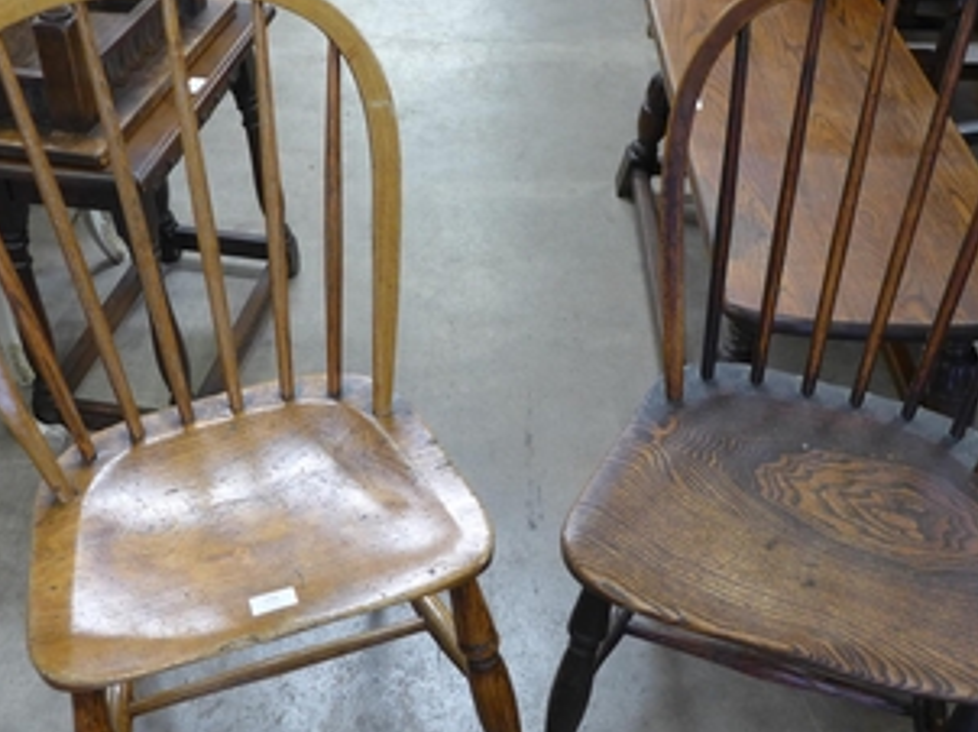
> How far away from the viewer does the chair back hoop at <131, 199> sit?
Roughly 1.086 metres
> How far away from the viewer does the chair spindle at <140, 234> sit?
Roughly 1.095 metres
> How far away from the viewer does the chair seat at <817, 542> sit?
Roughly 1.073 metres
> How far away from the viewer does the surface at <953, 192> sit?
Roughly 1.426 metres
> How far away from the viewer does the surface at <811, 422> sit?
Roughly 1.173 metres
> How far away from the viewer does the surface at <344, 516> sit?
Roughly 1.077 metres
